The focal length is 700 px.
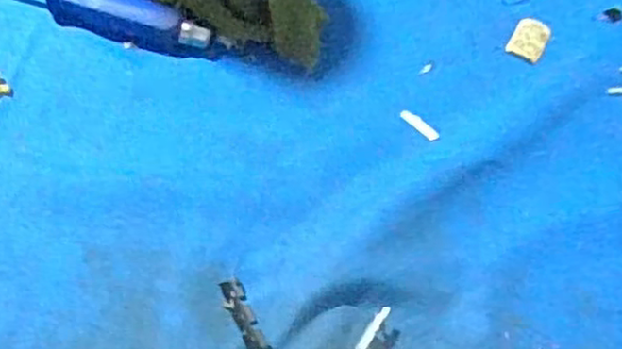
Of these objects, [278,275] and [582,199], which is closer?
[278,275]

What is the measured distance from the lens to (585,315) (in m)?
0.346

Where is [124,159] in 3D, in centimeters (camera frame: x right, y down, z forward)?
(-9.5, -0.8, 35.1)

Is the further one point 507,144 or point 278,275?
point 507,144

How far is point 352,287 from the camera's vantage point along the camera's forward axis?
0.333m

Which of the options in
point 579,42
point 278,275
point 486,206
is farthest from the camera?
point 579,42

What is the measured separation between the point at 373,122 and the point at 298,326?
0.391 feet

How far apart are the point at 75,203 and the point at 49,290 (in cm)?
4.5

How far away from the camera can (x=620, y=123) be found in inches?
15.67

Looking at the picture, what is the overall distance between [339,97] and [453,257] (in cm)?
10.4

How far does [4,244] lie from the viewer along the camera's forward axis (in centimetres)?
32.3

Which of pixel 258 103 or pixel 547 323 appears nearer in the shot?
pixel 547 323

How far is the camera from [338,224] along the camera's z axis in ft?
1.139

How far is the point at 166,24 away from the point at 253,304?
155mm

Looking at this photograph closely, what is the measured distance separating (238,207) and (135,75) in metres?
0.096

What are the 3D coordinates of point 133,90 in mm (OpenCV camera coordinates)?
(-95, -45, 374)

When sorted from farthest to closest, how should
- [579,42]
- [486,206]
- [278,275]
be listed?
[579,42]
[486,206]
[278,275]

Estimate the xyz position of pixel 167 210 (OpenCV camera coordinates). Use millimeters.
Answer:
(-71, 18, 341)

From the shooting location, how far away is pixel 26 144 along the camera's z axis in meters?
0.348

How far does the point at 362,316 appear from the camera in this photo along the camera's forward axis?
32.9 centimetres

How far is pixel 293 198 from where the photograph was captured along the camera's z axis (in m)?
0.353

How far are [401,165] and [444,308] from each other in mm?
76

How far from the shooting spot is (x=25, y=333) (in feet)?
1.010
